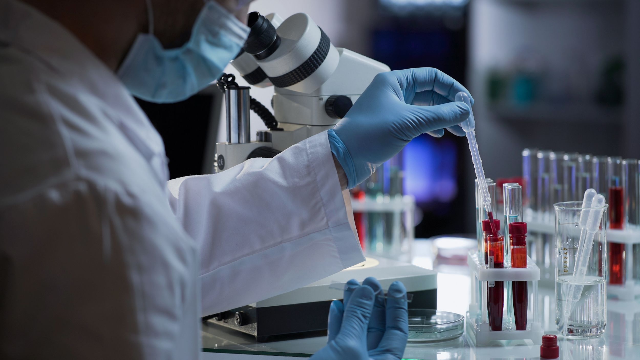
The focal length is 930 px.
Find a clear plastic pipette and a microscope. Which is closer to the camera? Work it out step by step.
Clear plastic pipette: pixel (476, 158), depth ≈ 95.1 cm
Microscope: pixel (292, 122), depth ≈ 108.0 cm
Compare the depths: 95.1 < 108.0
Closer: clear plastic pipette
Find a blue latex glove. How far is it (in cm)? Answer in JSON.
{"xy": [395, 118], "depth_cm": 94.3}
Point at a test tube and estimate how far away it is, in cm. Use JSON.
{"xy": [509, 218], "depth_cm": 94.0}
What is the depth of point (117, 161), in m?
0.693
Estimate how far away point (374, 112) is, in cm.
95.3
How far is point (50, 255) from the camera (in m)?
0.668
